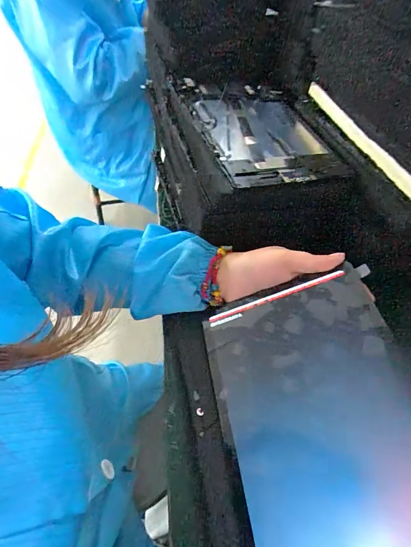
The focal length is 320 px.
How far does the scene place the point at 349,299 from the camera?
0.275 m

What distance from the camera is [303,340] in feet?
0.902

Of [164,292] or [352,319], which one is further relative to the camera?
[164,292]

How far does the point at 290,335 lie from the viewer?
0.922 ft

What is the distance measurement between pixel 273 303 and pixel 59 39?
2.470 ft

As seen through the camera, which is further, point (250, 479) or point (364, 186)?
point (364, 186)

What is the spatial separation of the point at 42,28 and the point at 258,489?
90.5 centimetres

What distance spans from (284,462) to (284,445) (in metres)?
0.011

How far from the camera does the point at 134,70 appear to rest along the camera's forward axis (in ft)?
2.264

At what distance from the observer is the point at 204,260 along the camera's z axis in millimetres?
315

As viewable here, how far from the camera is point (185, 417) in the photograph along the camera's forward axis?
0.901 feet

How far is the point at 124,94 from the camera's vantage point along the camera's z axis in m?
0.758

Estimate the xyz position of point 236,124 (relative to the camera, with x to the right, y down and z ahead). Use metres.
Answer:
(0.037, -0.180, 0.380)

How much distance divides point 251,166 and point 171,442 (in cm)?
27.1

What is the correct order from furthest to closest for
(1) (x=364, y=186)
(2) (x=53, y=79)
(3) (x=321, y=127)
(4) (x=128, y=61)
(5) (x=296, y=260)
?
(2) (x=53, y=79), (4) (x=128, y=61), (3) (x=321, y=127), (1) (x=364, y=186), (5) (x=296, y=260)

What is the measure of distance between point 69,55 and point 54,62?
54 millimetres

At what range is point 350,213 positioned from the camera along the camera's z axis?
36.5cm

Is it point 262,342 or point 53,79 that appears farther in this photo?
point 53,79

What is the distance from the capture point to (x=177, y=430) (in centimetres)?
27.3

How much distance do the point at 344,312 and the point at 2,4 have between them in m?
0.929

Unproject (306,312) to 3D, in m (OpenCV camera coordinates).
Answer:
(0.091, 0.035, 0.284)

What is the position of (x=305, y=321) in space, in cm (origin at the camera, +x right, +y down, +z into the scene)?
(8.9, 4.3, 28.0)

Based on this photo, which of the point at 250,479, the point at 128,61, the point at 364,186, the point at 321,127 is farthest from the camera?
the point at 128,61
